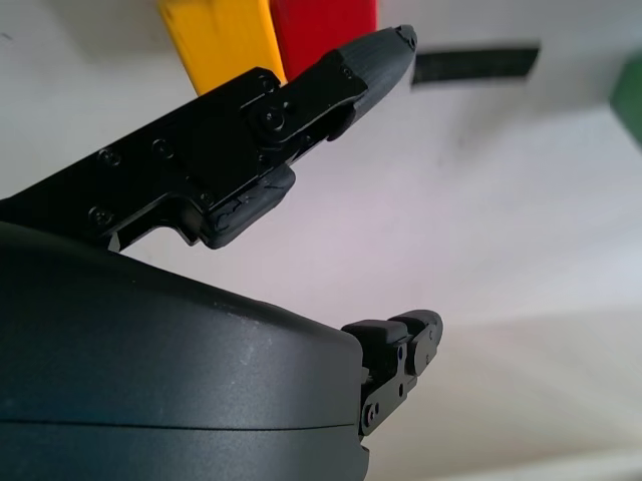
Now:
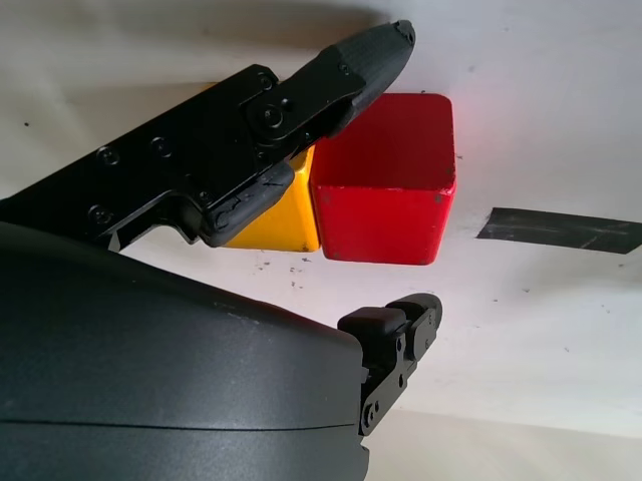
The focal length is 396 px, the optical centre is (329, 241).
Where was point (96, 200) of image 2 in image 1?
on the gripper
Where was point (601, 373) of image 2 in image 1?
[542, 220]
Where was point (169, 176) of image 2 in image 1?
on the gripper
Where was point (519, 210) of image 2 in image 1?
[438, 50]
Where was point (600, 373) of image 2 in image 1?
[541, 220]
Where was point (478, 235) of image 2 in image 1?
[412, 84]
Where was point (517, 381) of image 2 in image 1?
[479, 251]
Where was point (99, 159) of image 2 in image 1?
on the gripper
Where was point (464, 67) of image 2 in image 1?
out of view
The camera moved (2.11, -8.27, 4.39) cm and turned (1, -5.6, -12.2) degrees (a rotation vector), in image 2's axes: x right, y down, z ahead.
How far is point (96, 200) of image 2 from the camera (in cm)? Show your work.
Same point in image 1: it moves with the camera, so can't triangulate
Estimated depth ≈ 7.2 cm
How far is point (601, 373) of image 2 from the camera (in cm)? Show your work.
Same point in image 1: (542, 220)
Lens distortion: small
With the camera's turn undone = (542, 220) rotated by (-1, 5.6, 12.2) degrees = (593, 278)
Parallax in y = 278 - 373 = -95 px
Pixels from centre = 278 - 241 = 37 px
Depth = (focal length × move down - pixels from centre × move ahead) / parallax = (396 × (-8.27) - 37 × 4.39) / (-95) = (-3274.92 - 162.43) / (-95) = -3437.35 / (-95) = 36.2 cm
